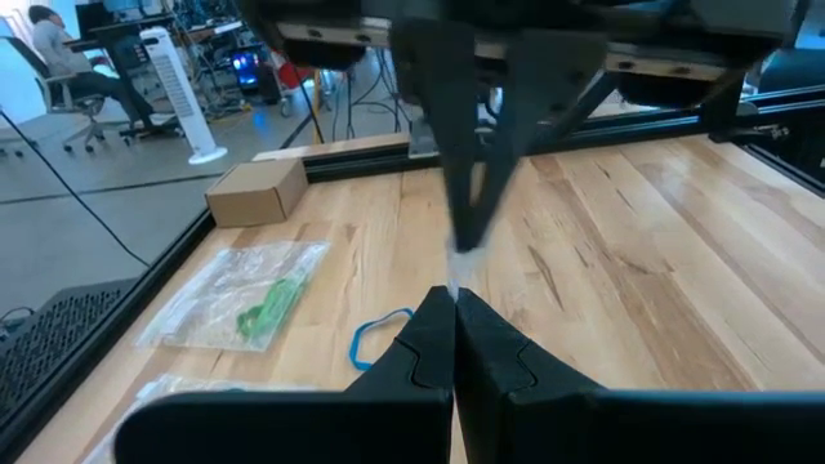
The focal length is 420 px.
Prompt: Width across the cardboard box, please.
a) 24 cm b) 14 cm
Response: b)

